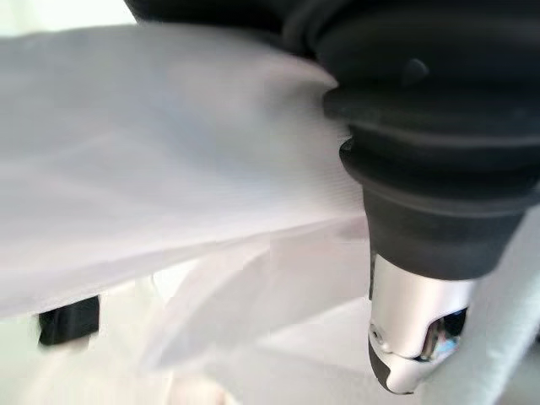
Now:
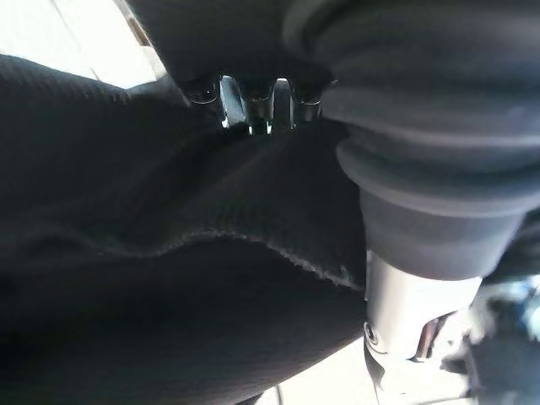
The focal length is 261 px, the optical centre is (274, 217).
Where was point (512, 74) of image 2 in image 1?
on the gripper
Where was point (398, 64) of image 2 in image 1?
on the gripper
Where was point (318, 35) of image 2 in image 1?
on the gripper
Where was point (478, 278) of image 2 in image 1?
on the gripper
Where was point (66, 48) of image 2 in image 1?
out of view
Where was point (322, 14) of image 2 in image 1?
on the gripper
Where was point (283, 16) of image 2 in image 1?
on the gripper
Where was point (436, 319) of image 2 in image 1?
on the gripper
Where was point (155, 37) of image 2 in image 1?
on the gripper
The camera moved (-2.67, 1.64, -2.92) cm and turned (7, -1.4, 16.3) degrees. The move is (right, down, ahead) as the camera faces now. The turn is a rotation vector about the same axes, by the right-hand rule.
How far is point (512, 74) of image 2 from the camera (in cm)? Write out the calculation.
Same point in image 1: it moves with the camera, so can't triangulate
Depth by eye ≈ 3.9 cm
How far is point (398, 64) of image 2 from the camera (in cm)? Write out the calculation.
Same point in image 1: it moves with the camera, so can't triangulate
Depth by eye ≈ 4.5 cm
